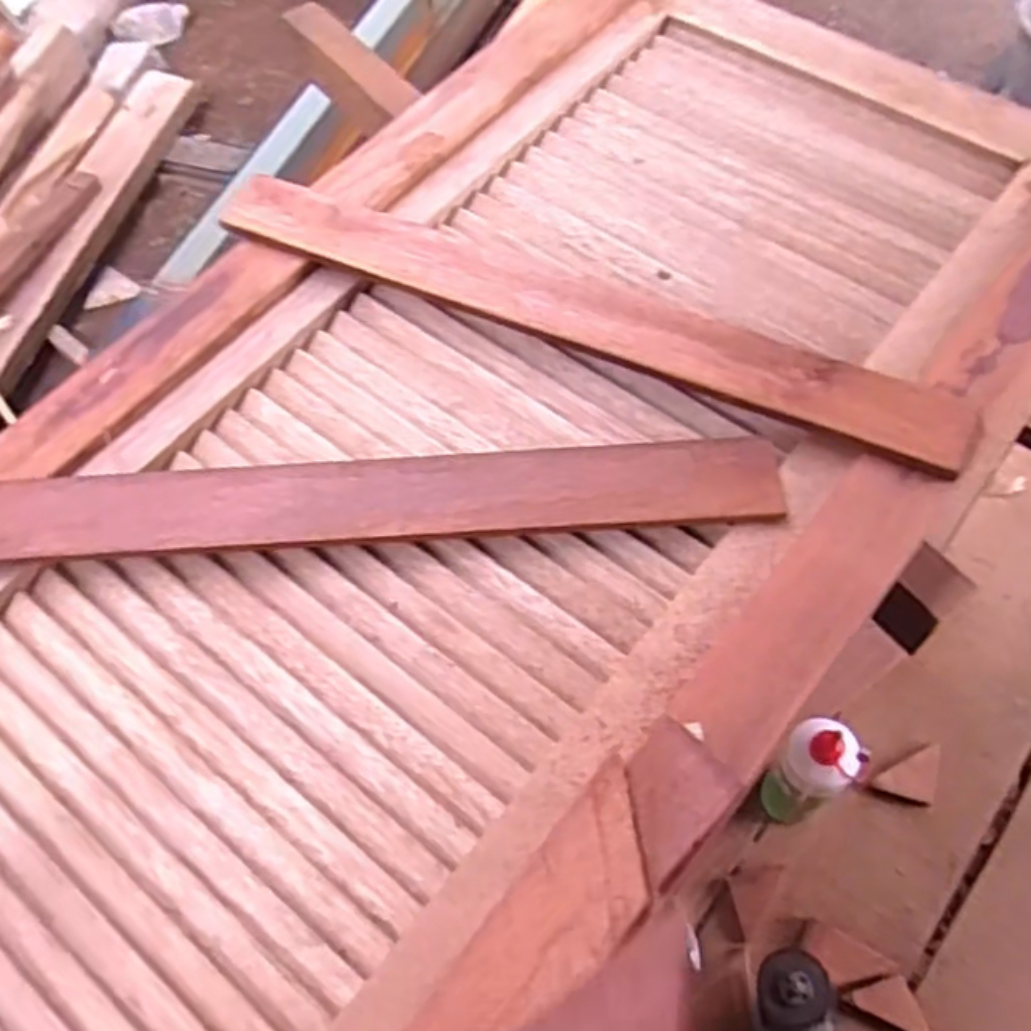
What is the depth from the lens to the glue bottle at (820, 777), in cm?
95.9
